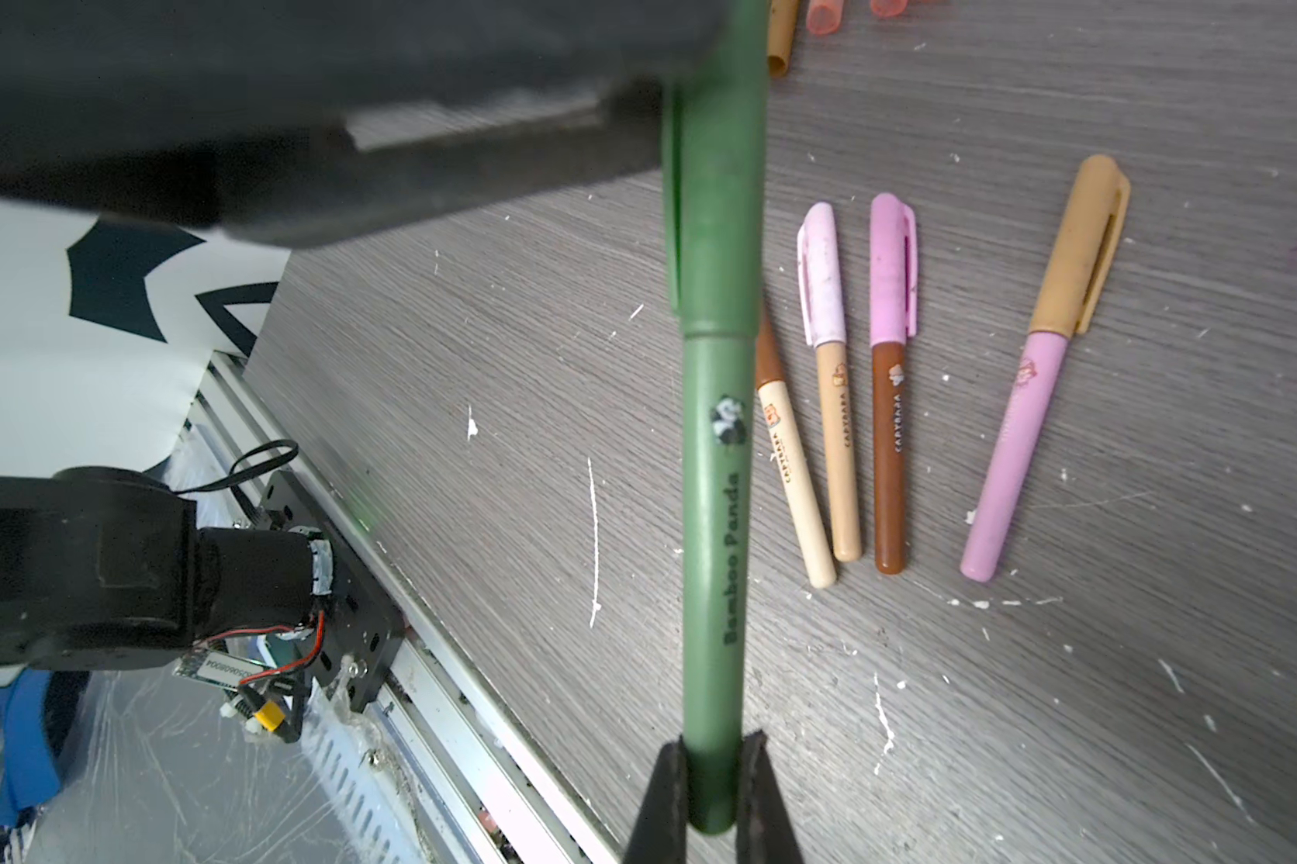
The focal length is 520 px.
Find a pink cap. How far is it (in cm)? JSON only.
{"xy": [891, 227], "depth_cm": 20.2}
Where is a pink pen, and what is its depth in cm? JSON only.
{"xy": [1087, 237], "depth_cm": 17.0}
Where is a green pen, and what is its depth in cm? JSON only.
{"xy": [715, 157], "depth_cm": 7.5}
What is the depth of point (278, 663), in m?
0.340
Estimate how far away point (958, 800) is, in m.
0.174
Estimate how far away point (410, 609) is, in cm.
31.9
